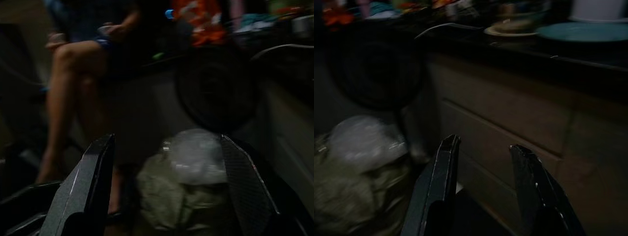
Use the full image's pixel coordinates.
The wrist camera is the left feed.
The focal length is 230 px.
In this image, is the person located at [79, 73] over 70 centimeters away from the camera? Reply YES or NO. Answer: YES.
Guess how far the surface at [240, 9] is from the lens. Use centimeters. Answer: 130.8 centimeters.
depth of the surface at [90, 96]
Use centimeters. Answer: 98.1 centimeters.
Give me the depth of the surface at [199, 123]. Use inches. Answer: 36.6 inches.
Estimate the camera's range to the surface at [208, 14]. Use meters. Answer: 1.337 meters.
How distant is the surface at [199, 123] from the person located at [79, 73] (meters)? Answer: 0.540 meters.
